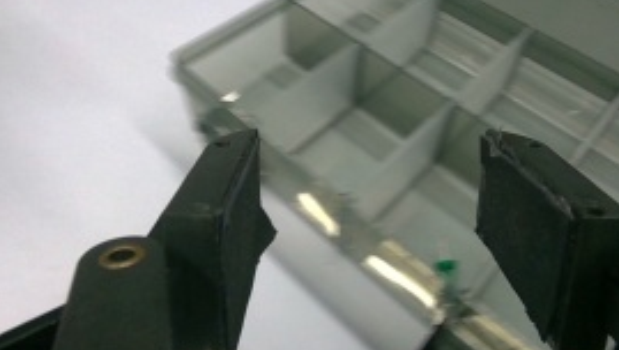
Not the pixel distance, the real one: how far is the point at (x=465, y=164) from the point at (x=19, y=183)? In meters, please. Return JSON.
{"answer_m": 0.190}

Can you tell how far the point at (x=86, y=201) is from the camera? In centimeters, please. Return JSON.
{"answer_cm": 21.3}

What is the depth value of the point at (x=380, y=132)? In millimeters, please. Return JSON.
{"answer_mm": 235}

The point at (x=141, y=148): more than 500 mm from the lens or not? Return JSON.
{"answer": false}

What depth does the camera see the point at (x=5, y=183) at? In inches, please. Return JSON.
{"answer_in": 8.6}

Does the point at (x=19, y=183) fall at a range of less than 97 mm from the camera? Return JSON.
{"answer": false}

